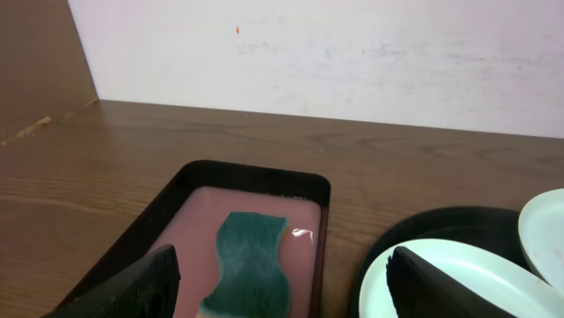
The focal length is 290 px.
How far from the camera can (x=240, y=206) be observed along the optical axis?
36.0 cm

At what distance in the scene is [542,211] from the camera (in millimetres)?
317

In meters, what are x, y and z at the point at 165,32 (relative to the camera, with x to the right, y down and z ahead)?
(-0.237, -0.253, 0.565)

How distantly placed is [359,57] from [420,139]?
0.191m

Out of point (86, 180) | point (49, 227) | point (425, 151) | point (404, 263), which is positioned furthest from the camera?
point (425, 151)

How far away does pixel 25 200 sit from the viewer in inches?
14.42

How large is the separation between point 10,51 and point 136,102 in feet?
0.726

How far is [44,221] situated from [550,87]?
0.818 meters

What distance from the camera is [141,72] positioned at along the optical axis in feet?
2.028

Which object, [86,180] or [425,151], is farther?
[425,151]

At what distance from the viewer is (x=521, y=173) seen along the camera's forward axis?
0.443 metres

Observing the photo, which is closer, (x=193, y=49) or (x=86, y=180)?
(x=86, y=180)

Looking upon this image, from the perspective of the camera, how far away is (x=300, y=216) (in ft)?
1.131

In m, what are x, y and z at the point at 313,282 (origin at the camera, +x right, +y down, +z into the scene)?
(0.028, 0.116, 0.271)

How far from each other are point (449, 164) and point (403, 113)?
0.509 ft

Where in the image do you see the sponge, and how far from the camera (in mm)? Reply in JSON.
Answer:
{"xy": [251, 260], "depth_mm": 258}

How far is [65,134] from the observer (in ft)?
1.724

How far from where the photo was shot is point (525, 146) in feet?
1.706
